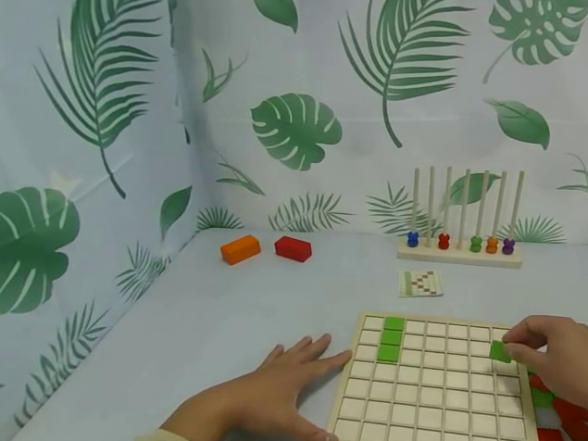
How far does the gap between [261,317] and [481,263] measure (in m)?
0.369

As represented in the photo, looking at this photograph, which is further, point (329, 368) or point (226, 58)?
point (226, 58)

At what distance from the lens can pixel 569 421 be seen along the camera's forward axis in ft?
1.435

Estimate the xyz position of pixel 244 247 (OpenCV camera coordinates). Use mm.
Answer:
(-82, 52, 800)

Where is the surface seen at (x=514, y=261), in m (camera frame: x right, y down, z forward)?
(0.366, 0.076, 0.696)

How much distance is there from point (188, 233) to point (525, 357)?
2.071ft

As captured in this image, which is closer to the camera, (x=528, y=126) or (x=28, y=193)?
(x=28, y=193)

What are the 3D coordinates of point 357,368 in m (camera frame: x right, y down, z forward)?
(0.078, 0.203, 0.548)

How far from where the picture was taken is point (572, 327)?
1.351 ft

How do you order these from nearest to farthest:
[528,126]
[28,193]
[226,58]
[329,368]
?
[28,193], [329,368], [528,126], [226,58]

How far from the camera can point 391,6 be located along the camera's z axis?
0.590 m

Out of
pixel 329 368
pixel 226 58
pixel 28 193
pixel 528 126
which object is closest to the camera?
pixel 28 193

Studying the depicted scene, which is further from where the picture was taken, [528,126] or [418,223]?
[418,223]

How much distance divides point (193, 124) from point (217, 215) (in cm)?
20.1

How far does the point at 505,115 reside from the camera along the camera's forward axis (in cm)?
62.0

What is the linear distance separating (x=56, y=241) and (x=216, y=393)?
0.250 metres

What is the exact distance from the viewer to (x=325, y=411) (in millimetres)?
501

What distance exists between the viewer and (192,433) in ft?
1.427

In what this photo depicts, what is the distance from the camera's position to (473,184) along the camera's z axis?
0.701 metres

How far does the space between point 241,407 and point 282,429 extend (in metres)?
0.047

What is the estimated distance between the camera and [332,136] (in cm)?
72.7

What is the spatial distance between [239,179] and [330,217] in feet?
0.582

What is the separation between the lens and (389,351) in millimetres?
564
